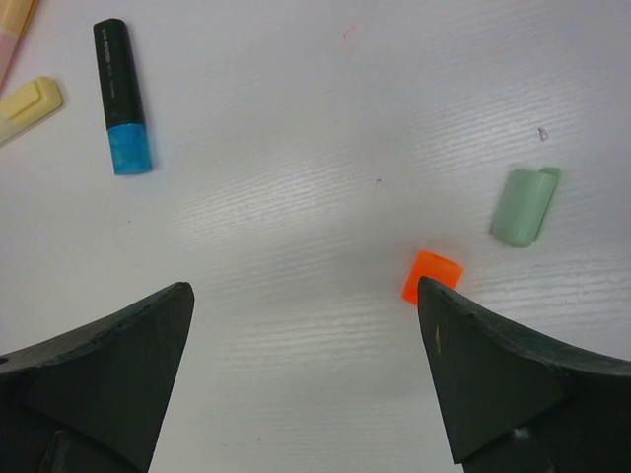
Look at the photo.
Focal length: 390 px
When point (577, 73) and point (400, 361) are compared by camera distance, the farther is point (400, 361).
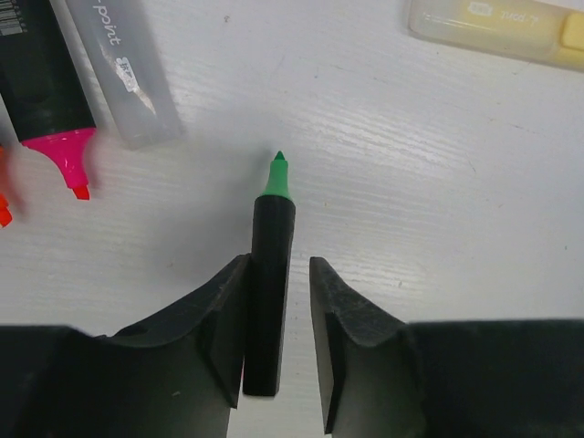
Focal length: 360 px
When point (47, 154) and point (364, 49) are compared by camera distance, the farther is point (364, 49).
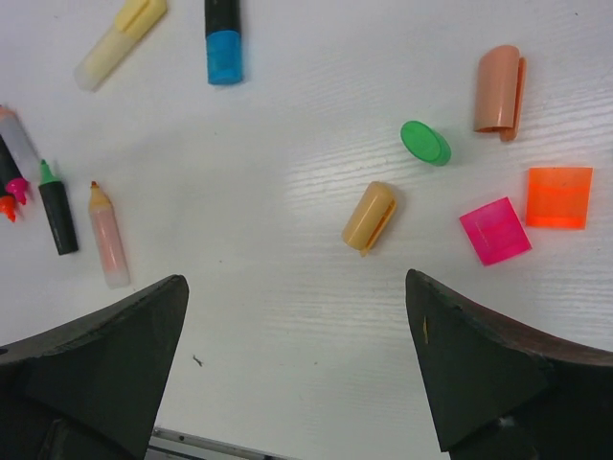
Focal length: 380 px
When point (327, 360) and point (512, 75) are compared by camera distance, the farther is point (327, 360).
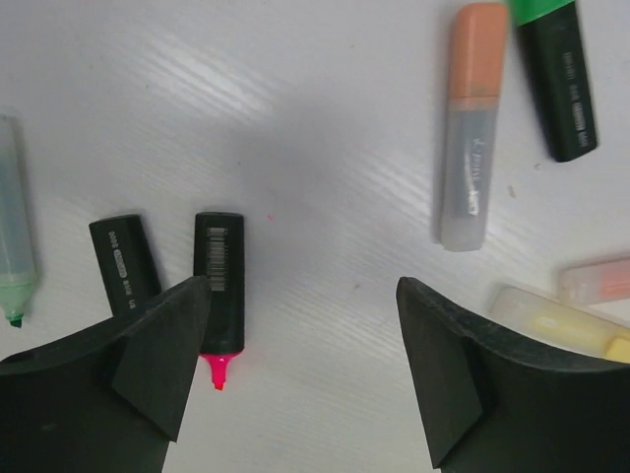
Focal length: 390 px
When point (218, 238) and point (565, 252) are compared by camera distance, the farther is point (565, 252).
